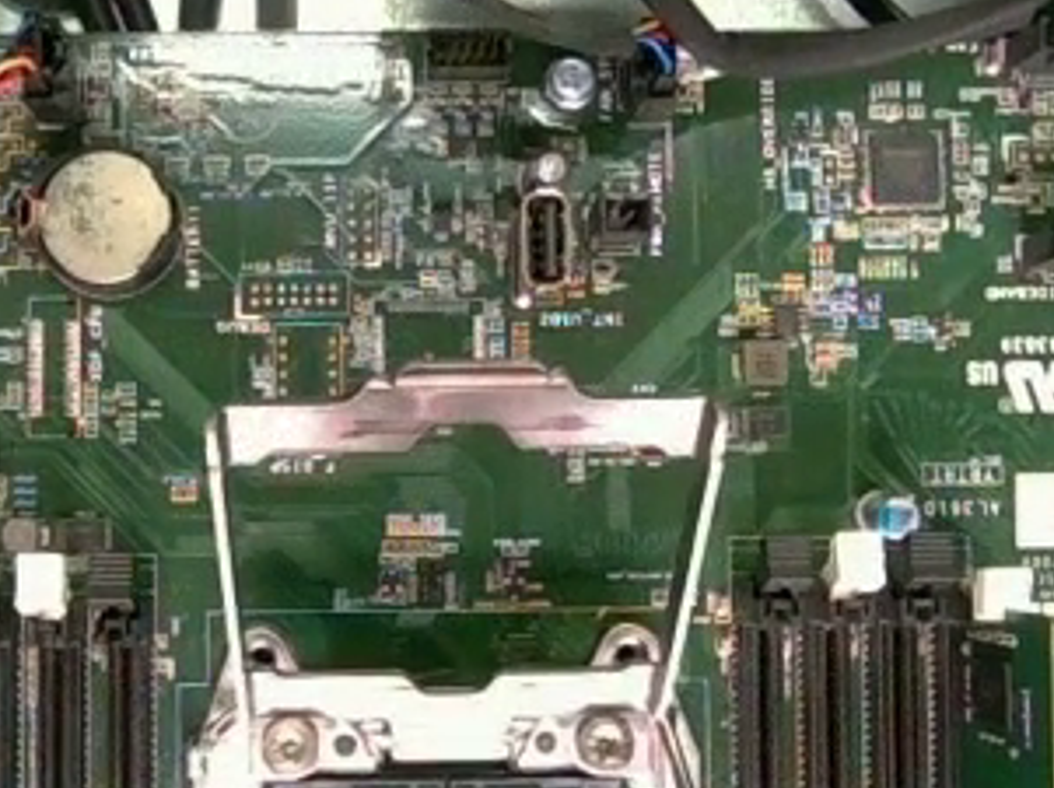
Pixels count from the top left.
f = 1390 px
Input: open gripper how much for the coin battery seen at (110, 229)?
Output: Roughly 0.9 in.
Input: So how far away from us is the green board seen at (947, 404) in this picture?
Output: Roughly 8.4 in.
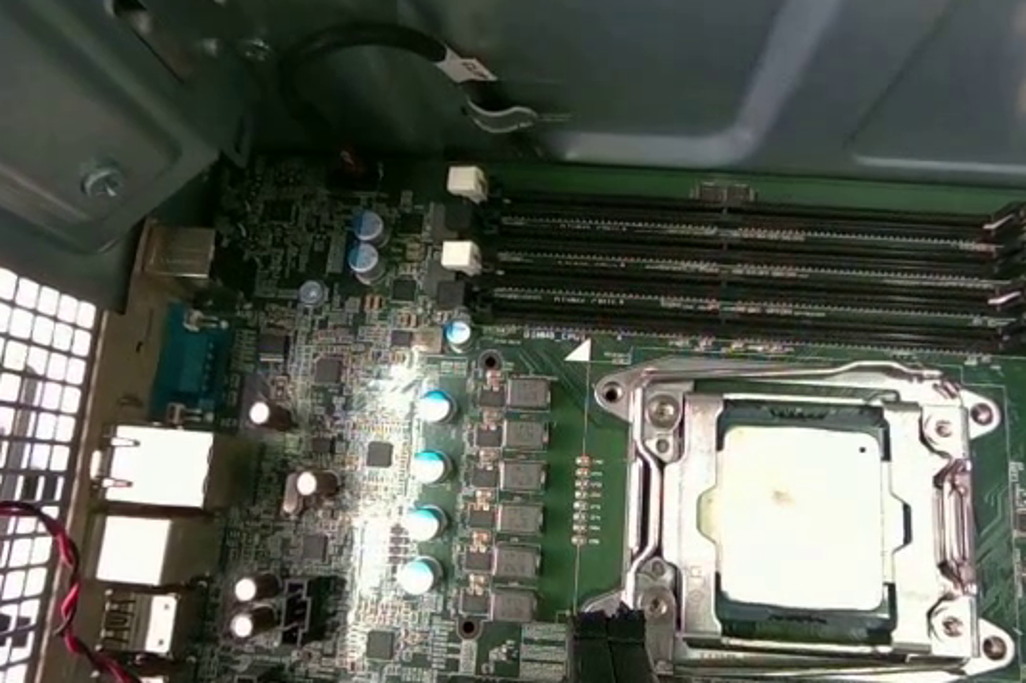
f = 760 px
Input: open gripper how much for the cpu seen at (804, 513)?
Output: Roughly 1.7 in.
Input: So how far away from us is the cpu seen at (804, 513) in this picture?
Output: Roughly 7.2 in.
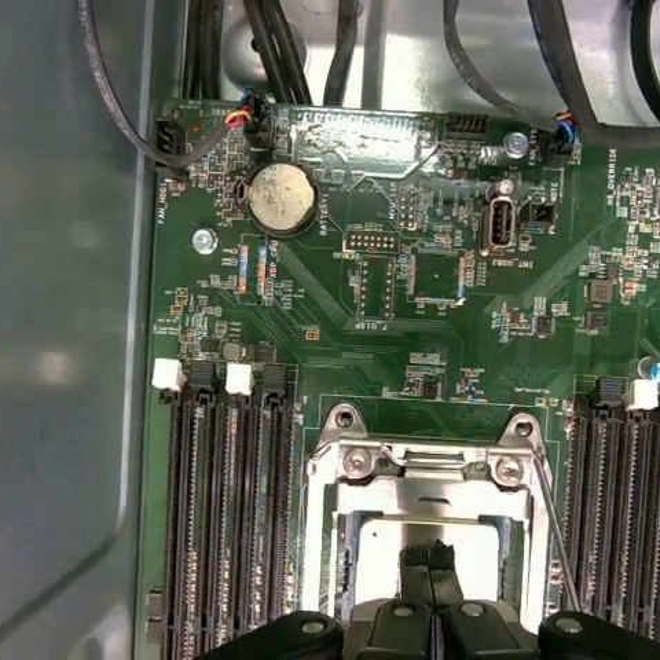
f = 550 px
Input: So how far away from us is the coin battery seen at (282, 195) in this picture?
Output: Roughly 6.4 in.
